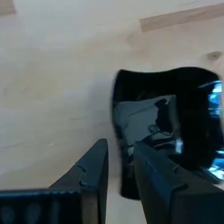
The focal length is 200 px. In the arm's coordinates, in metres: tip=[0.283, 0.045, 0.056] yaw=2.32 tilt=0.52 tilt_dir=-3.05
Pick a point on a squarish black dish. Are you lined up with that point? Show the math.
Squarish black dish: at (172, 124)
Where the gripper would land: (95, 141)
Gap right in the picture ≈ 0.064 m
Gap up in the picture ≈ 0.013 m
Picture right, in the arm's axes = (cos(yaw), sin(yaw)) = (cos(2.32), sin(2.32)) = (-0.681, 0.732)
Picture up, in the arm's axes = (-sin(yaw), cos(yaw)) = (-0.732, -0.681)
Move = gap right × picture right + gap up × picture up = 0.064 × (-0.681, 0.732) + 0.013 × (-0.732, -0.681) = (-0.053, 0.038) m
Target = tip + move = (0.283, 0.045) + (-0.053, 0.038) = (0.230, 0.083) m
Distance to move = √((-0.053)² + 0.038²) = 0.065 m
Lined up (within 0.02 m)? 0.065 ≥ 0.02, so no
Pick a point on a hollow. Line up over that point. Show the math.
Hollow: at (193, 118)
Where the gripper would land: (95, 141)
Gap right in the picture ≈ 0.076 m
Gap up in the picture ≈ 0.018 m
Picture right, in the arm's axes = (cos(yaw), sin(yaw)) = (cos(2.32), sin(2.32)) = (-0.681, 0.732)
Picture up, in the arm's axes = (-sin(yaw), cos(yaw)) = (-0.732, -0.681)
Move = gap right × picture right + gap up × picture up = 0.076 × (-0.681, 0.732) + 0.018 × (-0.732, -0.681) = (-0.065, 0.043) m
Target = tip + move = (0.283, 0.045) + (-0.065, 0.043) = (0.218, 0.088) m
Distance to move = √((-0.065)² + 0.043²) = 0.078 m
Lined up before moving (within 0.02 m)? 0.078 ≥ 0.02, so no
